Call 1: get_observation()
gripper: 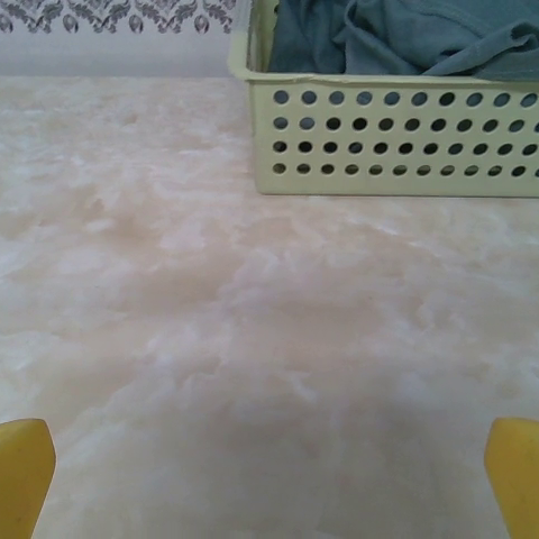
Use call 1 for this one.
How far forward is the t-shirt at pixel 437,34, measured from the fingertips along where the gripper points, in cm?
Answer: approximately 19 cm
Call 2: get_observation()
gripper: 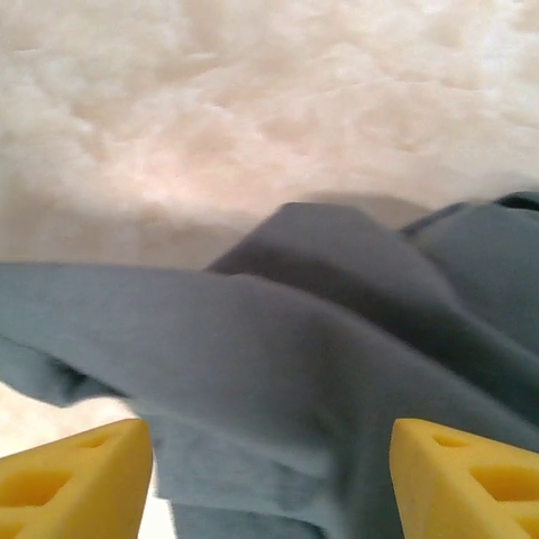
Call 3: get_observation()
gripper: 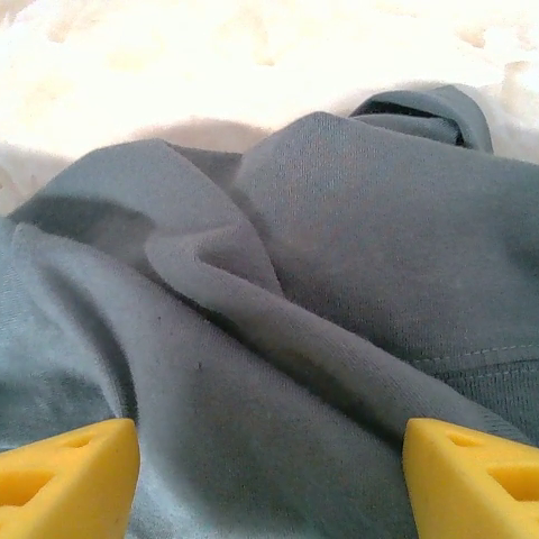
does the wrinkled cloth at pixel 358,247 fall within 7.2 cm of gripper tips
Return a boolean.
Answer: true
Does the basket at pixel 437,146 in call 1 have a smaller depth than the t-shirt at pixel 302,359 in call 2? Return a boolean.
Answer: false
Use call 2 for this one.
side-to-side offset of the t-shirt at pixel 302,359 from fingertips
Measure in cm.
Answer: right 1 cm
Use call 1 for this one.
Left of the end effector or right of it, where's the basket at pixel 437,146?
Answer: right
